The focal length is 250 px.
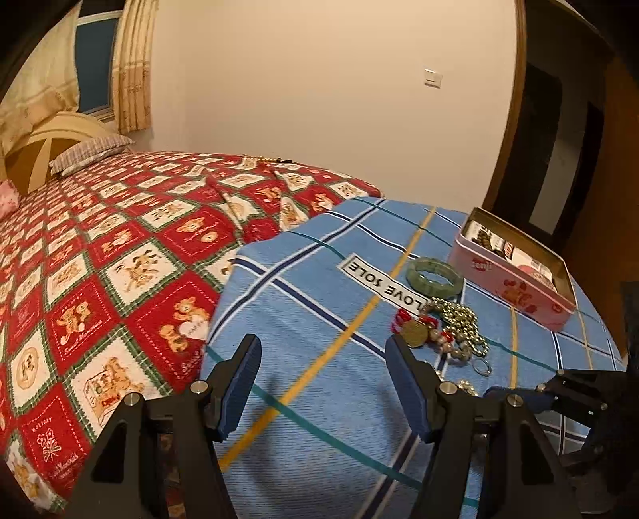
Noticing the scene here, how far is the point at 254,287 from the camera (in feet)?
0.63

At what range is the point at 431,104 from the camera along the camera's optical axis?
37.30 inches

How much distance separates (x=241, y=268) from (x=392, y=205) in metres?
0.26

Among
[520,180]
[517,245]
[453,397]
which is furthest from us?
[520,180]

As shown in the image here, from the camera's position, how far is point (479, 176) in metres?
1.04

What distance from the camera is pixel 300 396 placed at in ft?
0.44

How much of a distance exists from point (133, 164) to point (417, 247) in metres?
1.00

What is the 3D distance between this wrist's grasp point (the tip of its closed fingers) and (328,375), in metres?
0.03

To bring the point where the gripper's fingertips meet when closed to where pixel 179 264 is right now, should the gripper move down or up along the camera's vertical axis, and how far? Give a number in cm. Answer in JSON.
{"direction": "up", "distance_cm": 4.6}

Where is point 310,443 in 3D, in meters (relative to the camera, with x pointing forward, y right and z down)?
(0.111, -0.006, 0.091)

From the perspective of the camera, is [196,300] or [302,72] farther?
[302,72]

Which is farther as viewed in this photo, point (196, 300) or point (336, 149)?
point (336, 149)

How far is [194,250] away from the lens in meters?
0.25

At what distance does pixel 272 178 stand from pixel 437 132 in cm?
107.3

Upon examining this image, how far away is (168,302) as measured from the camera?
19.6cm

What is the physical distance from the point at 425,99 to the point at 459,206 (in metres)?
0.62

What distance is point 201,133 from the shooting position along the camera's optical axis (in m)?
1.65

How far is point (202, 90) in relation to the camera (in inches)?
54.92

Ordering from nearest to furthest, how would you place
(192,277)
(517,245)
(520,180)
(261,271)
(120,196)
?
(261,271) → (192,277) → (517,245) → (120,196) → (520,180)

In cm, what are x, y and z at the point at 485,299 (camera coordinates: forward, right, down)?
(23.7, 18.8, 2.8)

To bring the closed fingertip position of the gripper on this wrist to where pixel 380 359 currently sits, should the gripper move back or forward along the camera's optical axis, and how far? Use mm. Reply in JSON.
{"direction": "forward", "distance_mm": 34}

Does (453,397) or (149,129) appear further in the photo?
(149,129)

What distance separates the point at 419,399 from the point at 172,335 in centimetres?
18.9

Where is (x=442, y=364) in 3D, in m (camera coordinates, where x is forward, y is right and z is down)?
(0.168, 0.095, 0.070)

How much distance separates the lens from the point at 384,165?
1.26 meters

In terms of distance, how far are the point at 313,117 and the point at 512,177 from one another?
1472 mm

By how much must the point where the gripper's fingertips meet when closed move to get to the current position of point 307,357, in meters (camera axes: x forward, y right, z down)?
(0.024, -0.009, 0.019)
